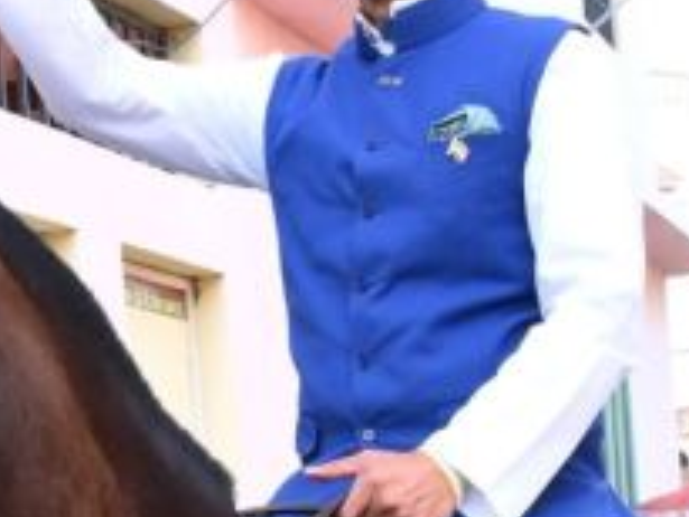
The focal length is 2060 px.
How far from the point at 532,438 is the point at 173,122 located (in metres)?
0.95

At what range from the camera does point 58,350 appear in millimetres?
2940

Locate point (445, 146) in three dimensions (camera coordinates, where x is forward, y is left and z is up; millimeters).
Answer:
(3284, -159, 179)

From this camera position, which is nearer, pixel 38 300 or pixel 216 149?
pixel 38 300

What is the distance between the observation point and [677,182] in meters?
44.8

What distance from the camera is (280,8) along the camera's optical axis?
505 inches

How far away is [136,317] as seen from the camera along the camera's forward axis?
1103 cm

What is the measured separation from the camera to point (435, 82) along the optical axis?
3.36 m

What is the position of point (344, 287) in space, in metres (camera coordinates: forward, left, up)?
(3.37, 0.00, -0.05)

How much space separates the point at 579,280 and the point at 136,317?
7.98 meters

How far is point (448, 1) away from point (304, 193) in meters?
0.40

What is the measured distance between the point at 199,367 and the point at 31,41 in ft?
27.9

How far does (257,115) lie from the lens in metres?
3.60

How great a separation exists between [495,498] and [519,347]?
28 centimetres

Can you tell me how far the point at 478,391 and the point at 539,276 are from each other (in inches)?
8.1

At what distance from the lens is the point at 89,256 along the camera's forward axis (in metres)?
10.2

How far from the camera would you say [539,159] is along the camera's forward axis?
323 centimetres

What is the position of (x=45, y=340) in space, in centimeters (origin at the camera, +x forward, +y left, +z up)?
(292, 43, -12)

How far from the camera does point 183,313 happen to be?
1184 cm
